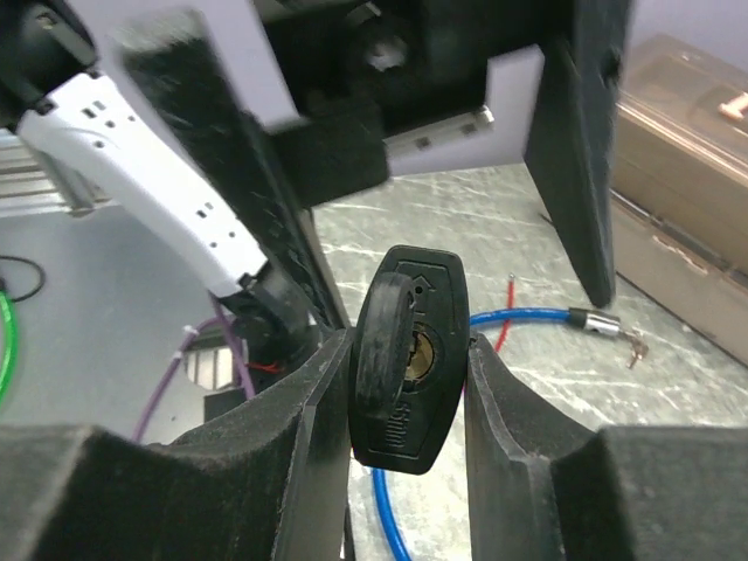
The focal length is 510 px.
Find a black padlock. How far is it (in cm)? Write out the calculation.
Location: (402, 411)
Edges: (393, 470), (426, 249)
Span in the image = √((426 − 393)² + (470 − 249)²) = 223 px
Real span ≈ 5.7 cm
Depth = focal length × real span ÷ span in the image = 510 × 5.7 ÷ 223 = 13.0 cm
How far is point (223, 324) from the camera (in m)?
0.559
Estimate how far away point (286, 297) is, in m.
0.467
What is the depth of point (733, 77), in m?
0.580
